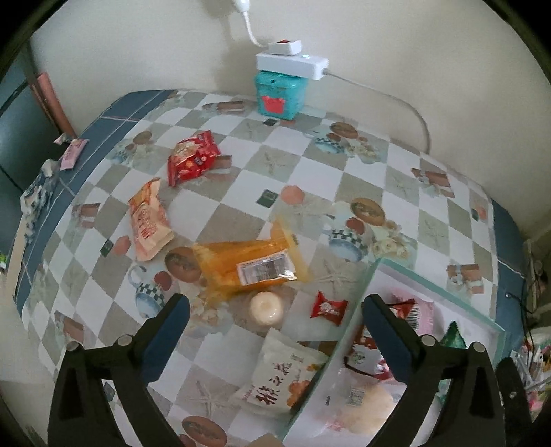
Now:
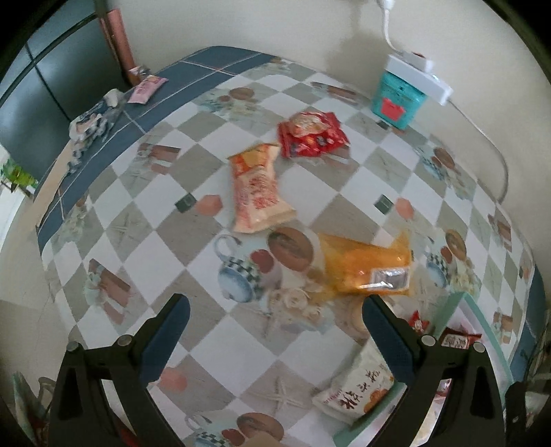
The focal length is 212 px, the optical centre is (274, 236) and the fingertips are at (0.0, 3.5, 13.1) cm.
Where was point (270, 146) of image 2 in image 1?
[152, 182]
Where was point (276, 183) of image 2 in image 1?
[165, 212]
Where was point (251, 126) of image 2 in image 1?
[148, 166]
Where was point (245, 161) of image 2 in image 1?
[135, 201]
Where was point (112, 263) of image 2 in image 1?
[69, 310]
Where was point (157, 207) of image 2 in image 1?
[89, 257]
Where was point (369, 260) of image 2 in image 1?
[235, 257]
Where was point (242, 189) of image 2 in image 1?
[134, 226]
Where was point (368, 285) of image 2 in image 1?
[239, 280]
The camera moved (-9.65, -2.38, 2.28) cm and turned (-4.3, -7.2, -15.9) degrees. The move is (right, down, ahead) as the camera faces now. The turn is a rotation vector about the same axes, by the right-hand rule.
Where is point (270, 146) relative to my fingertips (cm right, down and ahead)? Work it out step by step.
In image 1: (152, 182)
Lens distortion: too large to triangulate
Estimated depth ≈ 22.2 cm
Right of the camera ≈ -0.5 cm
Down from the camera ≈ -10.1 cm
From the fingertips = (right, down, depth) - fingertips = (-0.5, -10.1, 22.2) - (0.0, 3.5, 13.1) = (-0.5, -13.6, 9.1) cm
Between the fingers? no
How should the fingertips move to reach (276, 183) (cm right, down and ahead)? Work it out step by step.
In image 1: (165, 212)
Lens distortion: too large to triangulate
Estimated depth ≈ 24.7 cm
Right of the camera = (x - centre x) · depth / focal length = (276 - 274) · 24.7 / 212 = 0.2 cm
Down from the camera = (y - centre y) · depth / focal length = (183 - 236) · 24.7 / 212 = -6.2 cm
From the fingertips = (right, down, depth) - fingertips = (0.2, -6.2, 24.7) - (0.0, 3.5, 13.1) = (0.2, -9.7, 11.6) cm
Between the fingers? no
